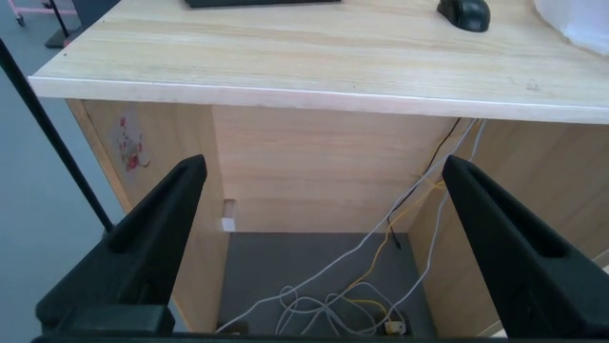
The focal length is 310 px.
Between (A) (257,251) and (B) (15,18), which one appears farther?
(B) (15,18)

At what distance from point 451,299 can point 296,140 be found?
0.71 m

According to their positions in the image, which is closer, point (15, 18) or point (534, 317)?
point (534, 317)

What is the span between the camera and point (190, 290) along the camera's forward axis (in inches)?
27.14

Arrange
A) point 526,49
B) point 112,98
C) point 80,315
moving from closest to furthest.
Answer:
point 80,315
point 112,98
point 526,49

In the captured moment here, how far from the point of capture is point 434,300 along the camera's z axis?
1.12 m

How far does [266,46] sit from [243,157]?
2.306 feet

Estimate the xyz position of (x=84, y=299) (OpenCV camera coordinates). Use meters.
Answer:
(-0.048, 0.027, 0.069)

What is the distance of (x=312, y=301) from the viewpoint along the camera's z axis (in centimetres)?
112.1

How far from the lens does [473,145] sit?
0.92m

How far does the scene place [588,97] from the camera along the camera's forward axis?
0.956 feet

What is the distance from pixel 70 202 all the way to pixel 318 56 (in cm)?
162.2

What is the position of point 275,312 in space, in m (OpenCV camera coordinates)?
(-0.100, 0.462, 1.089)

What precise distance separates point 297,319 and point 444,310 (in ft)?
1.61

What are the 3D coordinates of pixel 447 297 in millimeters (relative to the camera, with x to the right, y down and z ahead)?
(468, 399, 1053)

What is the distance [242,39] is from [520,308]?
30.9cm

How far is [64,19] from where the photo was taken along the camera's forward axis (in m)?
2.60

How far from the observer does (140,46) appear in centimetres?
28.5

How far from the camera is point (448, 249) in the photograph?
1.05 m

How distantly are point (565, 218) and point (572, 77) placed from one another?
17.75 inches

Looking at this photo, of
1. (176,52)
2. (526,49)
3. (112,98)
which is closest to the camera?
(112,98)

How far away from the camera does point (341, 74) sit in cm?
27.4
